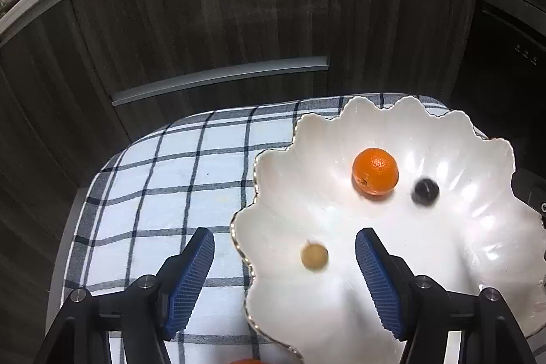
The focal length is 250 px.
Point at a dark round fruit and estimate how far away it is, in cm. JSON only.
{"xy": [425, 192], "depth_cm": 23.2}
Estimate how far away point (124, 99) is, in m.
0.57
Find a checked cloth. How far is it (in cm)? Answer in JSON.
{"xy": [163, 183], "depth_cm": 27.7}
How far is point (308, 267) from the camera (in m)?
0.20
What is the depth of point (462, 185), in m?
0.23
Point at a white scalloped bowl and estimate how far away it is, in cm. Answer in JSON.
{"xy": [474, 236], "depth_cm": 19.9}
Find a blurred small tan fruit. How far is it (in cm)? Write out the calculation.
Location: (314, 256)
Endpoints: (300, 254), (328, 258)
Apparent size = sqrt((328 - 300)**2 + (258 - 254)**2) = 28 px
True size ~ 2.3 cm
Distance = focal length * true size / apparent size = 250 * 2.3 / 28 = 20.5 cm
